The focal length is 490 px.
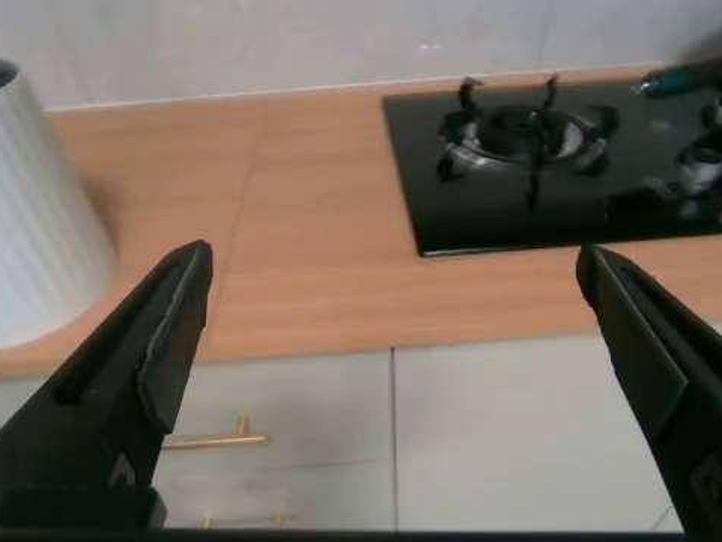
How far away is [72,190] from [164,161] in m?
0.29

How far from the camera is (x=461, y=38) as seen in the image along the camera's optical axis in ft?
2.77

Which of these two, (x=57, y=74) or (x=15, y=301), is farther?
(x=57, y=74)

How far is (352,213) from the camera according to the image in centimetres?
56.6

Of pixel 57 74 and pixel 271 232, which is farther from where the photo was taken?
pixel 57 74

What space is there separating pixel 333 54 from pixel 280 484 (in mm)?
688

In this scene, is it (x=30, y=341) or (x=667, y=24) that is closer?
(x=30, y=341)

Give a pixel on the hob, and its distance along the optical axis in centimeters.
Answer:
[590,151], 64.2 centimeters

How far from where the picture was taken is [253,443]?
520 mm

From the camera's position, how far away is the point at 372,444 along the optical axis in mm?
573

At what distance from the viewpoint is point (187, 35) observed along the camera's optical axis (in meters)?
0.81

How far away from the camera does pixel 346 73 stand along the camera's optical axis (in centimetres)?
87.1

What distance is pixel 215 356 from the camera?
41.6 cm

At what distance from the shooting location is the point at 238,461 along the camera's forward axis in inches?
22.47

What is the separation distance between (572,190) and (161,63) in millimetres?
699

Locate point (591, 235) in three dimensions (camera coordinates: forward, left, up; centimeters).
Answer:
(51.3, -24.3, 3.7)

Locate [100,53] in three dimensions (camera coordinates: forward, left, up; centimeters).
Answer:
(82.0, 44.2, 36.9)

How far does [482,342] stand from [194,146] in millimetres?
511
